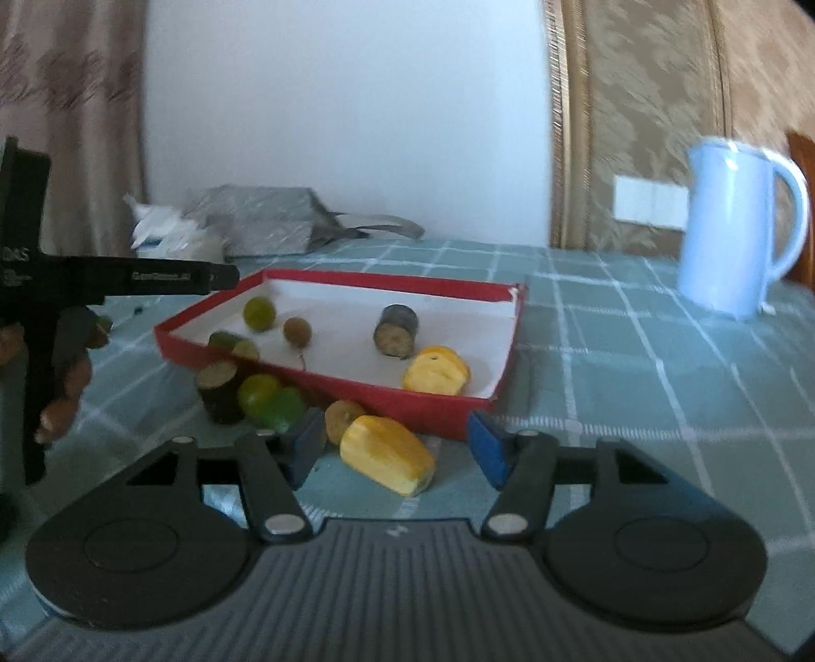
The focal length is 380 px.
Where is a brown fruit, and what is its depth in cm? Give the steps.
Position in the image: (295, 329)
Endpoints: (286, 320), (308, 342)
Size in the image = √((308 - 286)² + (342 - 320)²) = 31 px
Physical size ≈ 2.8 cm
Depth = focal length · physical size / size in the image = 380 · 2.8 / 31 = 34.3 cm
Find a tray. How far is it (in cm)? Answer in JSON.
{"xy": [473, 318], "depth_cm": 37.8}
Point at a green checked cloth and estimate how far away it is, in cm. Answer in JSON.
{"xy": [615, 355], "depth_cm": 30.6}
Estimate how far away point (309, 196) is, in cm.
60.1
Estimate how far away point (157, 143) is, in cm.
99.0
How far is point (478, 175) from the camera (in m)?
0.79
